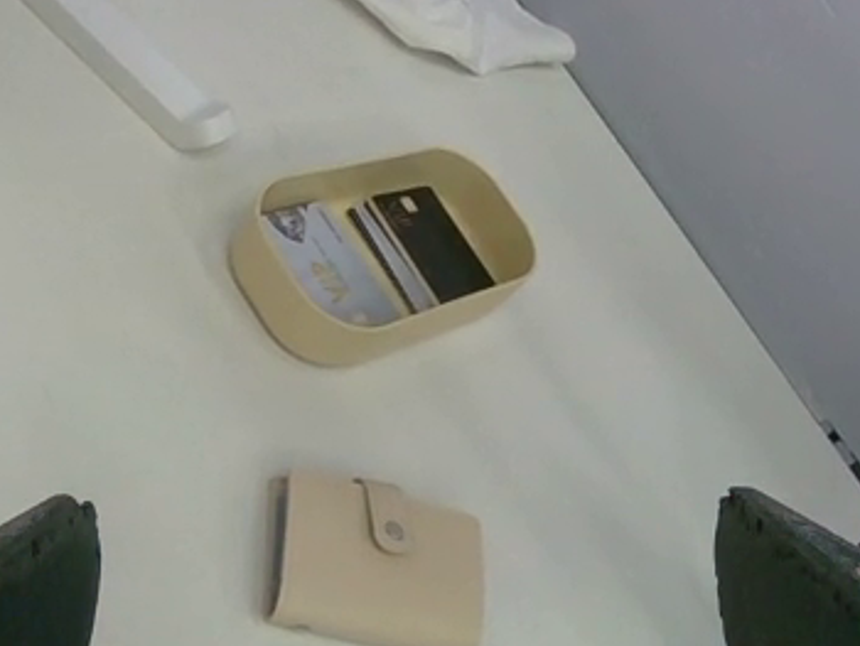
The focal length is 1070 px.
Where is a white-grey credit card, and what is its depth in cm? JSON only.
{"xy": [325, 259], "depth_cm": 58.1}
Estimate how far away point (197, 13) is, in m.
0.655
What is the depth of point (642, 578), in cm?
61.0
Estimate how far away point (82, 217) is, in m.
0.528
